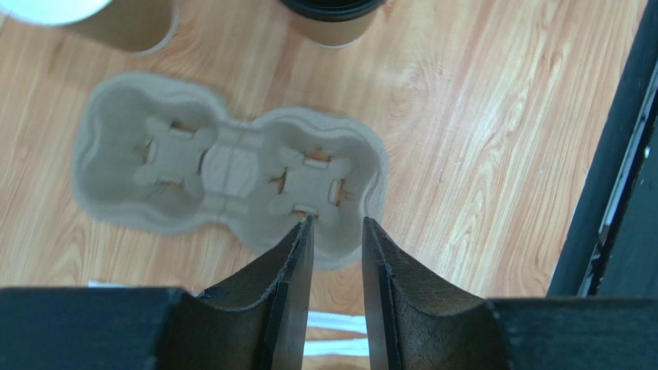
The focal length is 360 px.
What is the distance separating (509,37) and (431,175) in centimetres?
13.1

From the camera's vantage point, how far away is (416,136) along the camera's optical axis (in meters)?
0.287

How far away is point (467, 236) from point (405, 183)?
0.067 meters

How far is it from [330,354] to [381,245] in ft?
0.716

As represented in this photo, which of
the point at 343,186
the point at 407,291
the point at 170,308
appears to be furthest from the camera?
the point at 343,186

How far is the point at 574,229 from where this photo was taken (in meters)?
0.290

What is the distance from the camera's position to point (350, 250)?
24.1 centimetres

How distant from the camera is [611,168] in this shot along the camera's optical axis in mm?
289

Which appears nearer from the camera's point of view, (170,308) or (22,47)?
(170,308)

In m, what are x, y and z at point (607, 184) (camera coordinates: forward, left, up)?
(0.290, -0.236, 0.001)

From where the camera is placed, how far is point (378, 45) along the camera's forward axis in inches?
11.24

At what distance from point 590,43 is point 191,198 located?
0.345 metres

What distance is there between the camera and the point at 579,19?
0.929ft

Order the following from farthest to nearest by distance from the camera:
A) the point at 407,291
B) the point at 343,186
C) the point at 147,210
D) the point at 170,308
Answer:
the point at 343,186, the point at 147,210, the point at 407,291, the point at 170,308

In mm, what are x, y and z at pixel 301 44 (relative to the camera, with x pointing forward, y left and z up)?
(287, 22, 114)

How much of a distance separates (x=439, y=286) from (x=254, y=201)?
0.622 ft

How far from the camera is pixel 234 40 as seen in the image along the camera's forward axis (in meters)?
0.287

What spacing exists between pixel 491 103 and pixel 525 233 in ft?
0.364

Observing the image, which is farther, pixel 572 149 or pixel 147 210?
pixel 572 149

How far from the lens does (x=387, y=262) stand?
95 mm

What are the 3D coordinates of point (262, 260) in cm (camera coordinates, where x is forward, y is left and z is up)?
(9.8, 1.8, -2.1)

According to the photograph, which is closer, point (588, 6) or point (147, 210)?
point (147, 210)

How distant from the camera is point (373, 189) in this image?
0.240 m
